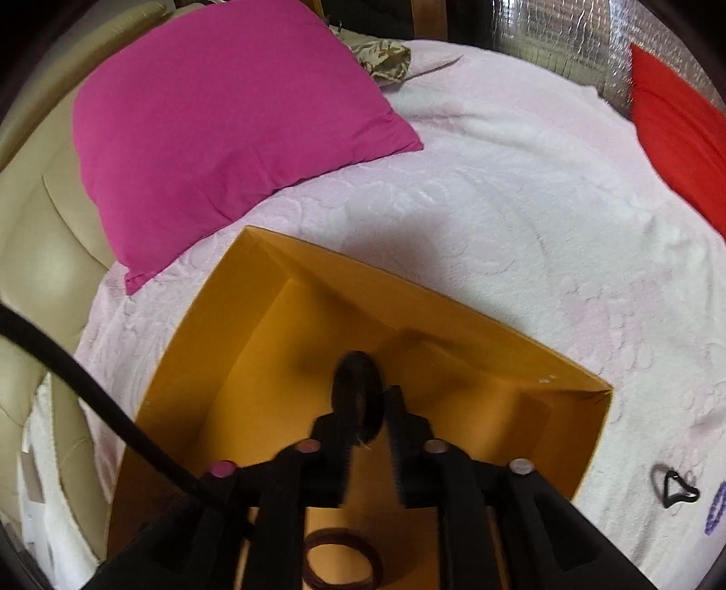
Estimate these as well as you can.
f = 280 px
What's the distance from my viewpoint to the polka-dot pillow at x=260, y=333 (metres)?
I can't find the polka-dot pillow in this picture.
If you measured straight from the open yellow cardboard box at x=254, y=326 to the spot at x=285, y=337 with a ruler, what would you get (metres)?
~0.026m
Depth of the magenta pillow at x=227, y=136 from the viewer (metres)?
~0.193m
